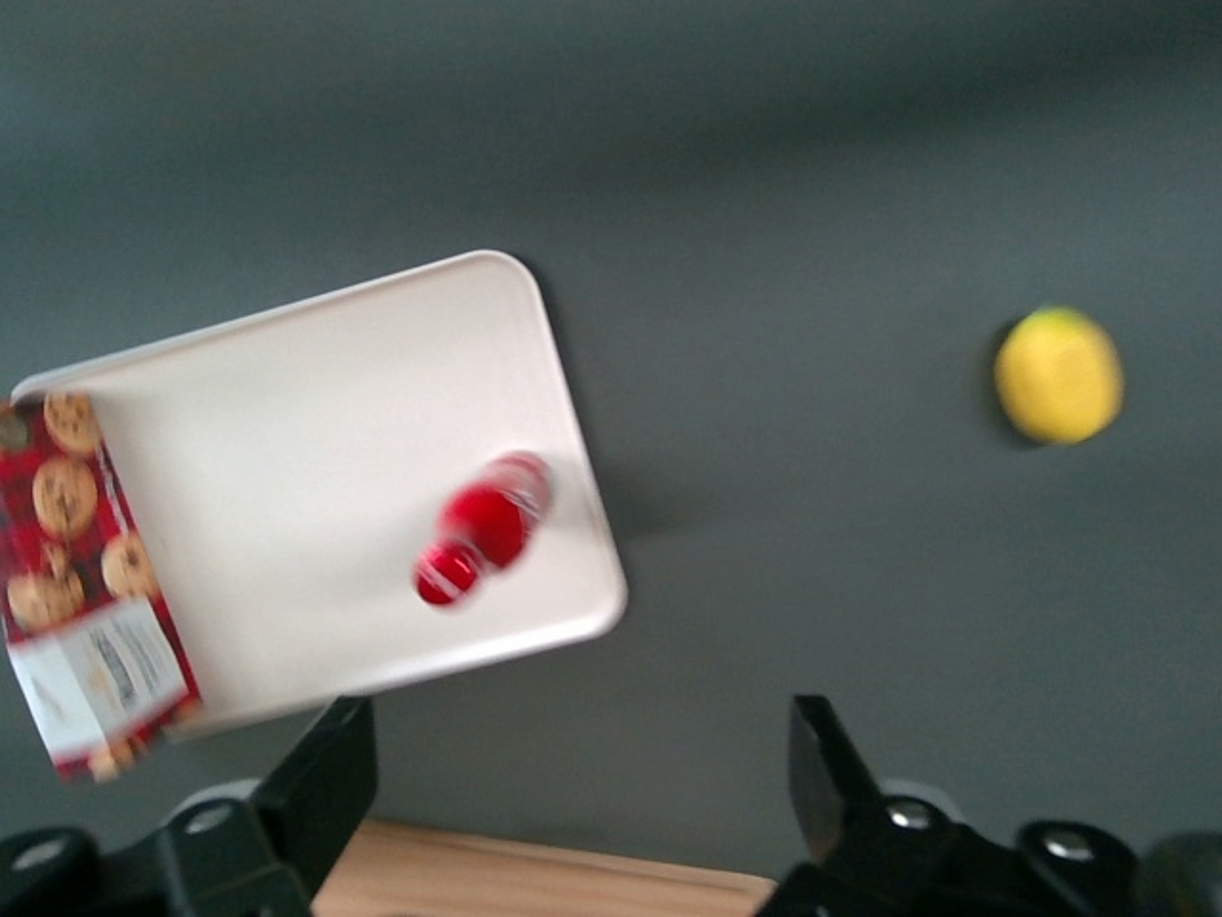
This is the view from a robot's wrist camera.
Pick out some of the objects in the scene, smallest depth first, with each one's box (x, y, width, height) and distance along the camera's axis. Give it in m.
- red bottle: [414, 451, 136, 155]; 0.365 m
- yellow lemon: [995, 306, 128, 137]; 0.430 m
- red cookie box: [0, 394, 200, 385]; 0.435 m
- white tray: [15, 252, 611, 476]; 0.488 m

